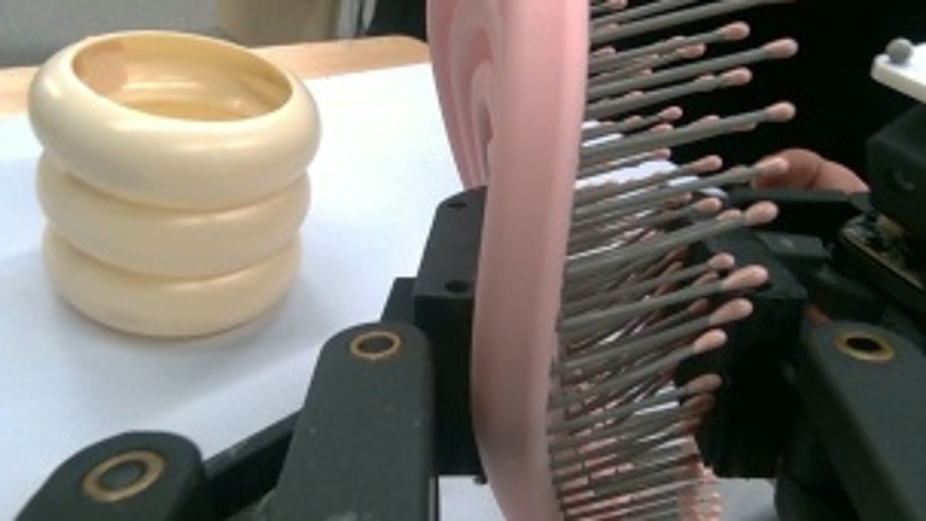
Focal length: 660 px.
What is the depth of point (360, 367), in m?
0.070
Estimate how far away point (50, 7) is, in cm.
173.2
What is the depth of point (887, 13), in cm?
102.7
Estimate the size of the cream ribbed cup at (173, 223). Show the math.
Physical size ≈ 12.6 cm
Edges: (173, 35), (173, 336)
Size in the image = 336 - 35 = 301 px
